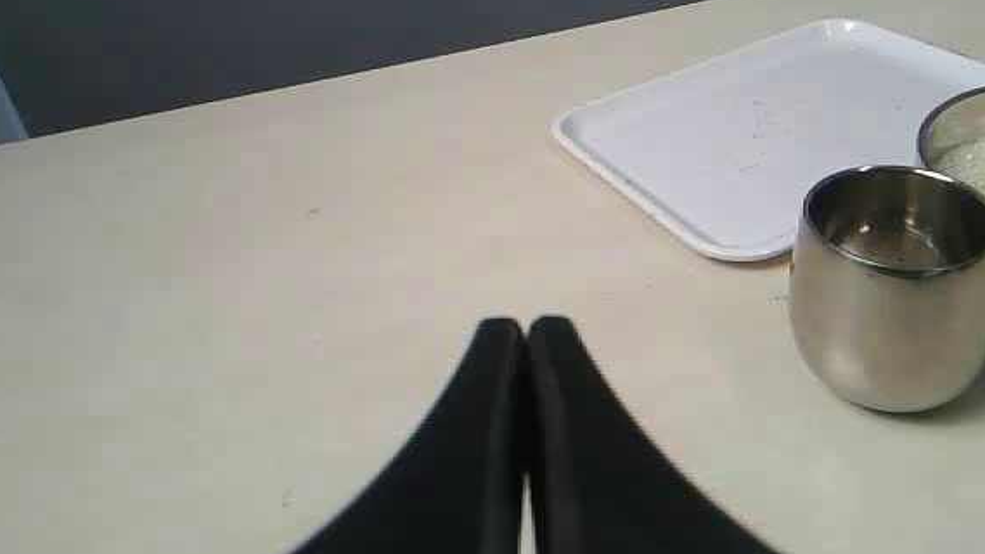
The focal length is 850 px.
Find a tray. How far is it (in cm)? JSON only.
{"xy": [769, 130], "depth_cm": 55.0}
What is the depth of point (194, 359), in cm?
43.0
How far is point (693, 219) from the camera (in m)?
0.476
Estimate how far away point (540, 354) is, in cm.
10.4
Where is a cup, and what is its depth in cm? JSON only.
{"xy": [899, 284], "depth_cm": 31.0}
